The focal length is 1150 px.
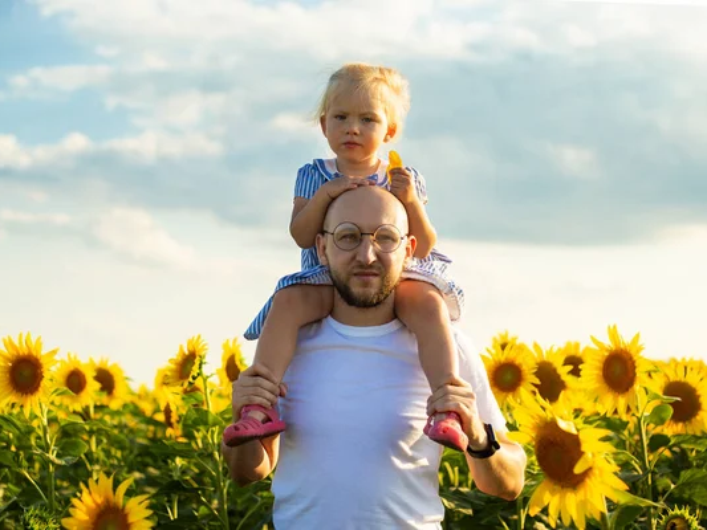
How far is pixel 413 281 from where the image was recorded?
3.66 metres

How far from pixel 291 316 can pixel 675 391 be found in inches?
117

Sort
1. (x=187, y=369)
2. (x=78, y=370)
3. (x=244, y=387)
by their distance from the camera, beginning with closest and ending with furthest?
(x=244, y=387) → (x=187, y=369) → (x=78, y=370)

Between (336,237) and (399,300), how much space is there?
0.95 ft

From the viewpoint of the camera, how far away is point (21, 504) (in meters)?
5.40

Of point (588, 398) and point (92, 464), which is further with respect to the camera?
point (92, 464)

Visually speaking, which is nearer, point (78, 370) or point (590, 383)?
point (590, 383)

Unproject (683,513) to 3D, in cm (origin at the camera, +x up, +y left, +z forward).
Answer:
(-86, -115, 397)

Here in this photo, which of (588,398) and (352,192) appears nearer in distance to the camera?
(352,192)

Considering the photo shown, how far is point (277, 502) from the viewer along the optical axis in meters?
3.55

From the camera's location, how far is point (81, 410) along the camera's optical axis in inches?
275

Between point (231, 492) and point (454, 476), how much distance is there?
3.48 feet

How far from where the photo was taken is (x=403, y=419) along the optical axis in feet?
11.4

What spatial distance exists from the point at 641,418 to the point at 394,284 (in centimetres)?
180

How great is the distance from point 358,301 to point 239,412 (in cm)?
49

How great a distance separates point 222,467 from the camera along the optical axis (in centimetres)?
554

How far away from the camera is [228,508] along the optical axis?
19.1 ft

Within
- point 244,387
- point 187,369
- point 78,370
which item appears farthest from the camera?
point 78,370

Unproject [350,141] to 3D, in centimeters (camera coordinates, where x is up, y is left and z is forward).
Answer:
(43, 1, 400)

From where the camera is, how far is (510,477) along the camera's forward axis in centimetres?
351

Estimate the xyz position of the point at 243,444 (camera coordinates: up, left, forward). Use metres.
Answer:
(-0.54, 0.33, 3.46)

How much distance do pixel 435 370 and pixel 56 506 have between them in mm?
2516

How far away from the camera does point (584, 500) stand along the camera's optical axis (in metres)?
3.65
